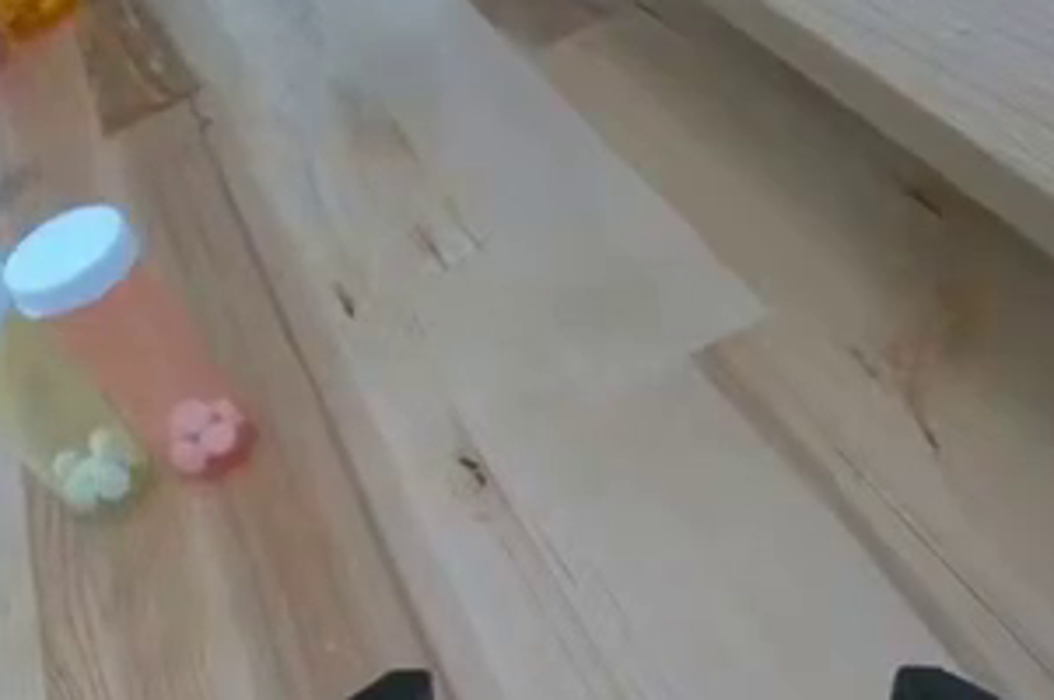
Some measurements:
Q1. Quick check: the pink medicine bottle at (85, 288) wider than 1.4 in?
A1. No.

Q2. Tell me how far into the scene the pink medicine bottle at (85, 288) sits, measured from the camera. No need to be exact. Use a full sentence.
A2. The pink medicine bottle at (85, 288) is at a depth of 9 in.

